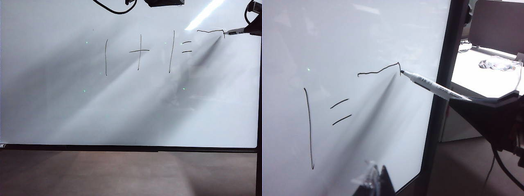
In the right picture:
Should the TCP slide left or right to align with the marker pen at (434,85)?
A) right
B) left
A
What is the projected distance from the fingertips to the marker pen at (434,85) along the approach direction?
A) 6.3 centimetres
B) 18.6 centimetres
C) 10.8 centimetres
B
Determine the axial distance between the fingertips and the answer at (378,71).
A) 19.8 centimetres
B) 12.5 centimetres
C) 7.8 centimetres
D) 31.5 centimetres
A
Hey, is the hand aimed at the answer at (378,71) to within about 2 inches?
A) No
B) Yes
B
